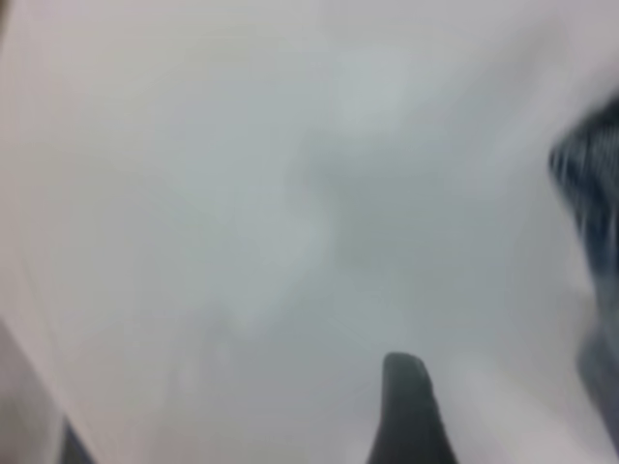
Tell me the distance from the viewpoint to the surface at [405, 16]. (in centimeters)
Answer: Depth: 26.1 cm.
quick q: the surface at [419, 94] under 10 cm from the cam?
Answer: no
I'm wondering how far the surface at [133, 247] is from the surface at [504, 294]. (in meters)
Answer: It comes to 0.231 m.
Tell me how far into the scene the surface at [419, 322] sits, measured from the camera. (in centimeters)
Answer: Its depth is about 25.4 cm.
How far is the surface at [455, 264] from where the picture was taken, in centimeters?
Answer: Roughly 24.5 cm.
